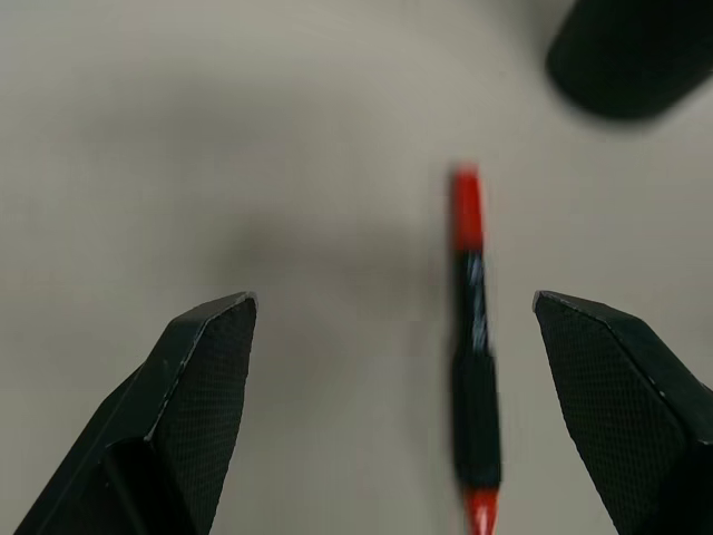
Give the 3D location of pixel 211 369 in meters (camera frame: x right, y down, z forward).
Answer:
(-0.024, 0.017, 0.073)

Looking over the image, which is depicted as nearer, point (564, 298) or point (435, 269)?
point (564, 298)

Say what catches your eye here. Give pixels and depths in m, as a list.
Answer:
- marker (469, 333): 0.149 m

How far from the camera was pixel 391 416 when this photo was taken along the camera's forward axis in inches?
5.63

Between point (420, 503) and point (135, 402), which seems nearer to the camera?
point (135, 402)

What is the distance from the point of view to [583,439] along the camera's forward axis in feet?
0.27

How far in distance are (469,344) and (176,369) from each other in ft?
0.34

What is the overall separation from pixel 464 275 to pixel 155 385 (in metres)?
0.12

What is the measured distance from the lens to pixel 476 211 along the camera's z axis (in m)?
0.16

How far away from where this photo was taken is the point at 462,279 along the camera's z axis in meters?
0.15

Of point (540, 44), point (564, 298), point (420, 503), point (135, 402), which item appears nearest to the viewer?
point (135, 402)

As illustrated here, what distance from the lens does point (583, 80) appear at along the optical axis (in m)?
0.17

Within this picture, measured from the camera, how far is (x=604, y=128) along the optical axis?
186 millimetres

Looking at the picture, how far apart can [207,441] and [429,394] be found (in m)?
0.09

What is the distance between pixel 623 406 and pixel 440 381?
8.3cm

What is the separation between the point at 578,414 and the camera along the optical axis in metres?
0.08

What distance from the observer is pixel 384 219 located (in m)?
0.16

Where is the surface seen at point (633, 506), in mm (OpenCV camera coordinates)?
(42, 36, 67)
